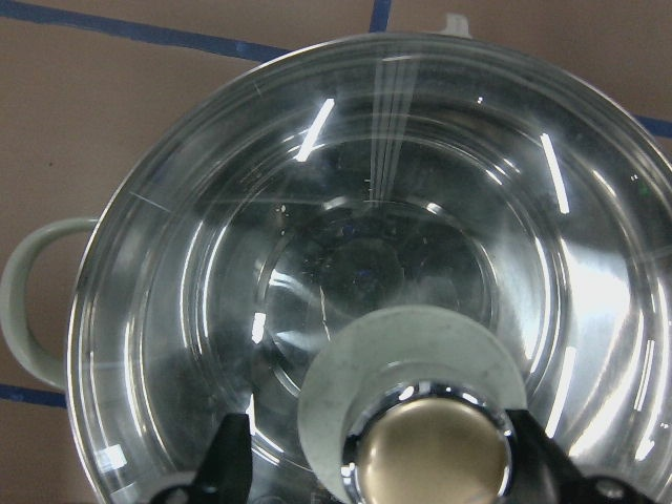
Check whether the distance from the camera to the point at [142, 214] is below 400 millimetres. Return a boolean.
true
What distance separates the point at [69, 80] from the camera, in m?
0.290 metres
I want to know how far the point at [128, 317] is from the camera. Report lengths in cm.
18.5 centimetres
